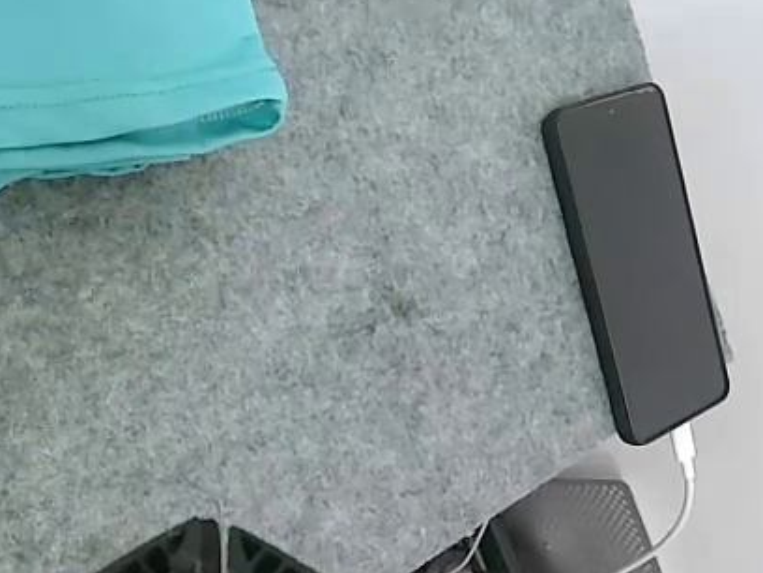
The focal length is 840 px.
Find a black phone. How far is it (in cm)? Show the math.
Position in the image: (638, 257)
Edges: (598, 97), (681, 424)
Size in the image = √((681 - 598)² + (424 - 97)²) = 337 px
Actual size ≈ 16.6 cm
Distance from the camera = focal length · actual size / size in the image = 840 · 16.6 / 337 = 41.4 cm
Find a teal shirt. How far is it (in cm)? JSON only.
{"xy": [10, 51], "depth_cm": 24.0}
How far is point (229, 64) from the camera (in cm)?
27.1
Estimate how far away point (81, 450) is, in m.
0.282
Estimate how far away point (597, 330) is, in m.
0.405
